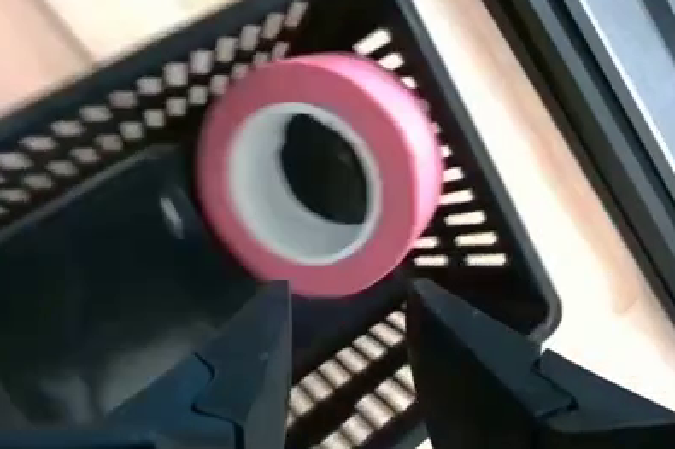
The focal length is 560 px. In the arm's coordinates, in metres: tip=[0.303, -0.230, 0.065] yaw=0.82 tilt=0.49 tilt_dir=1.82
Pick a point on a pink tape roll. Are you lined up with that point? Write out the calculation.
Pink tape roll: at (332, 258)
Spot straight below the gripper: (307, 292)
Gap right in the picture ≈ 0.005 m
Gap up in the picture ≈ 0.010 m
Picture right, in the arm's axes = (cos(yaw), sin(yaw)) = (cos(0.82), sin(0.82)) = (0.682, 0.731)
Picture up, in the arm's axes = (-sin(yaw), cos(yaw)) = (-0.731, 0.682)
Move = gap right * picture right + gap up * picture up = 0.005 * (0.682, 0.731) + 0.010 * (-0.731, 0.682) = (-0.004, 0.010) m
New position = tip + move = (0.303, -0.230) + (-0.004, 0.010) = (0.299, -0.220) m
Length of the move = sqrt((-0.004)^2 + 0.010^2) = 0.011 m
Lined up (within 0.02 m)? 0.011 < 0.02, so yes
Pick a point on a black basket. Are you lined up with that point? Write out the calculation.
Black basket: at (31, 238)
Spot straight below the gripper: (307, 292)
Gap right in the picture ≈ -0.073 m
Gap up in the picture ≈ 0.014 m
Picture right, in the arm's axes = (cos(yaw), sin(yaw)) = (cos(0.82), sin(0.82)) = (0.682, 0.731)
Picture up, in the arm's axes = (-sin(yaw), cos(yaw)) = (-0.731, 0.682)
Move = gap right * picture right + gap up * picture up = -0.073 * (0.682, 0.731) + 0.014 * (-0.731, 0.682) = (-0.060, -0.044) m
New position = tip + move = (0.303, -0.230) + (-0.060, -0.044) = (0.243, -0.274) m
Length of the move = sqrt((-0.060)^2 + (-0.044)^2) = 0.074 m
Lined up (within 0.02 m)? 0.074 >= 0.02, so no
